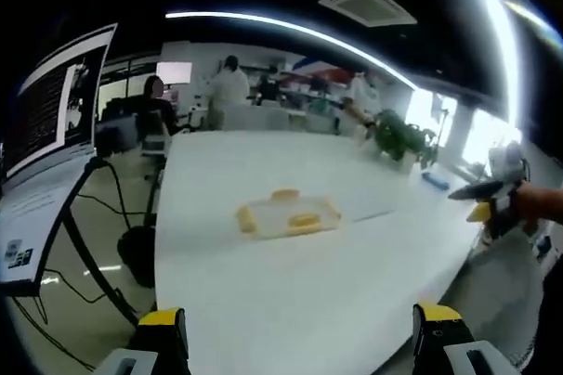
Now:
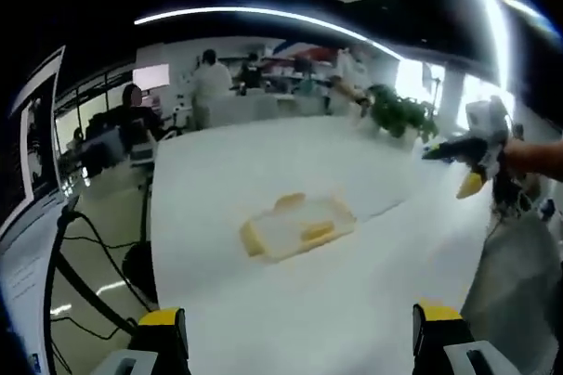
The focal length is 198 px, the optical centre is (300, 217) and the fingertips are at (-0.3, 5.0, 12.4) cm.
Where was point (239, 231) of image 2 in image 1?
[236, 213]
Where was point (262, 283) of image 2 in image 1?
[249, 254]
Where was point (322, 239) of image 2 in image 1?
[308, 228]
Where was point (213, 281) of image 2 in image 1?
[206, 248]
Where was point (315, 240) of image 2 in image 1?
[301, 228]
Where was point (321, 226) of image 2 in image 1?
[307, 215]
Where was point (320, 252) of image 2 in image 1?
[305, 240]
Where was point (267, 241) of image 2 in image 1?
[260, 223]
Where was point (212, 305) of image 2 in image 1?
[202, 269]
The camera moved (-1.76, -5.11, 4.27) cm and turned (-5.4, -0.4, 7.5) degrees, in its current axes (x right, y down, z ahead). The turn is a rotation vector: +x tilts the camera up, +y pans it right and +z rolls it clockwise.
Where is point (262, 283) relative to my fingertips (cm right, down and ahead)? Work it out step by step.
Match in image 1: (249, 254)
Lens distortion: small
With the camera's turn undone = (249, 254) rotated by (5.4, 0.4, -7.5) degrees = (255, 241)
Shift in y = 241 − 283 = -42 px
Pixels from centre = 241 − 217 = 24 px
Depth = (focal length × move down − pixels from centre × move ahead) / shift = (198 × (-5.11) − 24 × 4.27) / (-42) = (-1011.78 − 102.48) / (-42) = -1114.26 / (-42) = 26.5 cm
Right of the camera ≈ -5.3 cm
Down from the camera ≈ 9.3 cm
Offset = (right, down, depth) − fingertips = (-5.3, 9.3, 26.5) − (-0.3, 5.0, 12.4) = (-5.0, 4.3, 14.1) cm
Between the fingers? no
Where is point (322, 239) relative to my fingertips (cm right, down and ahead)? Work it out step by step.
Match in image 1: (308, 228)
Lens distortion: small
With the camera's turn undone = (308, 228) rotated by (5.4, 0.4, -7.5) degrees = (310, 208)
Shift in y = 208 − 239 = -31 px
Pixels from centre = 208 − 217 = -9 px
Depth = (focal length × move down − pixels from centre × move ahead) / shift = (198 × (-5.11) − (-9) × 4.27) / (-31) = (-1011.78 − (-38.43)) / (-31) = -973.35 / (-31) = 31.4 cm
Right of the camera = (x − centre x) × depth / focal length = (322 − 300) × 31.4 / 198 = 3.5 cm
Down from the camera = (y − centre y) × depth / focal length = (239 − 217) × 31.4 / 198 = 3.5 cm
Offset = (right, down, depth) − fingertips = (3.5, 3.5, 31.4) − (-0.3, 5.0, 12.4) = (3.8, -1.5, 19.0) cm
Between the fingers? no
